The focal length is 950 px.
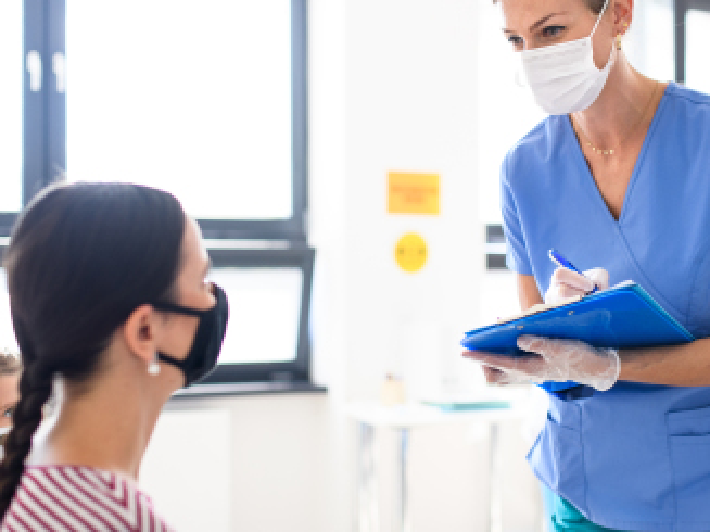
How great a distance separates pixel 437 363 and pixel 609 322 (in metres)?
2.75

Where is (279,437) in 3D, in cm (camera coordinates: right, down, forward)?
(-33, 75, 416)

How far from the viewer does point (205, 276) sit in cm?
112

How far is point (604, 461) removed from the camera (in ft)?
4.46

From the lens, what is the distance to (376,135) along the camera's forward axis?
161 inches

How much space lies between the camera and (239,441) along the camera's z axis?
4.09 meters

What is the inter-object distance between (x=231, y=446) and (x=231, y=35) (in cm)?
180

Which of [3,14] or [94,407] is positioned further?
[3,14]

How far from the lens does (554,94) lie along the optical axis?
1.49m

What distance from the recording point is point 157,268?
1029mm

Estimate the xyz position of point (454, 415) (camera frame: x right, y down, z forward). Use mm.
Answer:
(376, 564, 3528)

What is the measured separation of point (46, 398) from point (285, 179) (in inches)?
132

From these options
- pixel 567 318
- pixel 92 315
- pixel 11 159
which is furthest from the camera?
pixel 11 159

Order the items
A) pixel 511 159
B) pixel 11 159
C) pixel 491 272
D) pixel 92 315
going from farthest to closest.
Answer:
pixel 491 272 → pixel 11 159 → pixel 511 159 → pixel 92 315

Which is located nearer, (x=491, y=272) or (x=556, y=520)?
(x=556, y=520)

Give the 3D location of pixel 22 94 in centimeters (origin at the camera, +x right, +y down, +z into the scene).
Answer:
(-133, -69, 390)

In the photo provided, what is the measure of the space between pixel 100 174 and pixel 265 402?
1190 millimetres

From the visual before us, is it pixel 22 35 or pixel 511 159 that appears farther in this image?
pixel 22 35

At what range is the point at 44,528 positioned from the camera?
0.88 meters

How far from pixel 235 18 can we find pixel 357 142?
811mm

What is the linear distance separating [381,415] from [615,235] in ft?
7.40

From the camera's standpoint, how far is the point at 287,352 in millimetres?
4328

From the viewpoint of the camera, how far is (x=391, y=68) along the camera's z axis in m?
4.11
